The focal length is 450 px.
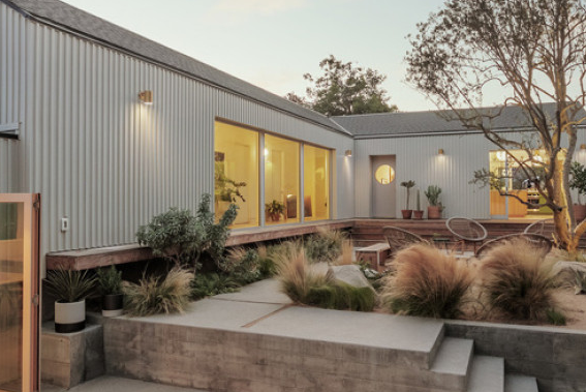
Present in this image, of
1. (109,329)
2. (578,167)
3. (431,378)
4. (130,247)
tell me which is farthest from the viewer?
(578,167)

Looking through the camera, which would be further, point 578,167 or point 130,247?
point 578,167

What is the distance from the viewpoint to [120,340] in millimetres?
4263

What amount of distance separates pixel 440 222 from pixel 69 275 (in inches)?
336

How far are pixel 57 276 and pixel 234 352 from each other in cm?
203

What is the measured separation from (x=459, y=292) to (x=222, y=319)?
217 cm

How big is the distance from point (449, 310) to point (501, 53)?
4415 mm

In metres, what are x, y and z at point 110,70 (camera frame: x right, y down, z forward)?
(-2.08, -1.43, 5.33)

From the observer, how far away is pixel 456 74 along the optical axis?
7.08m

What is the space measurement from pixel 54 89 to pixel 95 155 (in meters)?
0.78

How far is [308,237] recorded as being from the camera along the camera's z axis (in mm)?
9298

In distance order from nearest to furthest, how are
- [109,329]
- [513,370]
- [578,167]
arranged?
[513,370] → [109,329] → [578,167]

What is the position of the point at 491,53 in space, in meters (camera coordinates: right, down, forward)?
(3.02, -2.17, 6.73)

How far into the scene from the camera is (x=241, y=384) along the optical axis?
3680 millimetres

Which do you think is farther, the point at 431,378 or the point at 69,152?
the point at 69,152

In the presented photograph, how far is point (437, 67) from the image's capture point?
7.11m

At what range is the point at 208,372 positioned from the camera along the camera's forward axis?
3829mm

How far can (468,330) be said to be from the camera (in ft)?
12.4

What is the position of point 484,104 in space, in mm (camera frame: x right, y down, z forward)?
(3240, -1539, 7492)

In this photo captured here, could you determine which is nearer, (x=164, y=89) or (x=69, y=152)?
(x=69, y=152)

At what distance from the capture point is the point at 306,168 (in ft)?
34.4

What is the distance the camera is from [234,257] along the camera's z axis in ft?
21.0

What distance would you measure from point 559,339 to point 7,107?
18.0 feet
